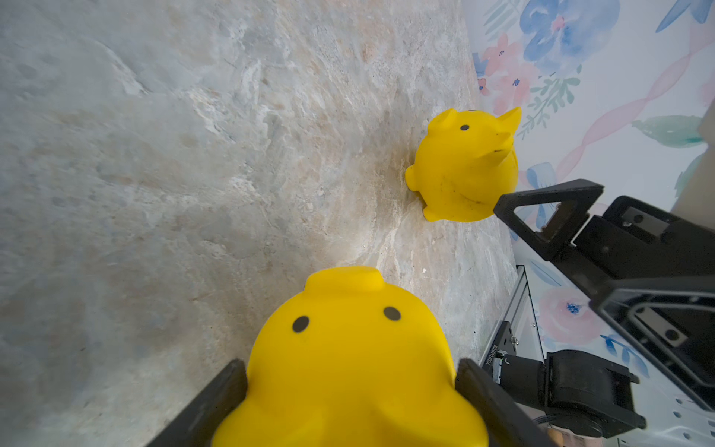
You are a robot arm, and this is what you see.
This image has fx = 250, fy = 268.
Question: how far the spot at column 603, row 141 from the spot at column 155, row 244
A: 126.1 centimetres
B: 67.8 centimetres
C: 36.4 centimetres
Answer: B: 67.8 centimetres

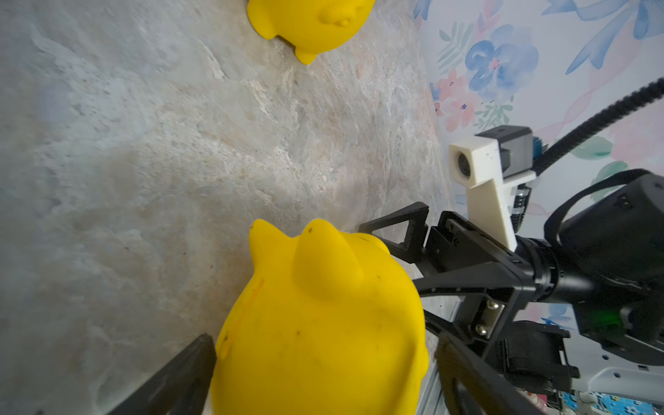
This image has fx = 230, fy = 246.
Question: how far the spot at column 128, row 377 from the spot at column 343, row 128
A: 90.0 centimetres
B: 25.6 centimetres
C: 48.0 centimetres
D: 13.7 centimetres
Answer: B: 25.6 centimetres

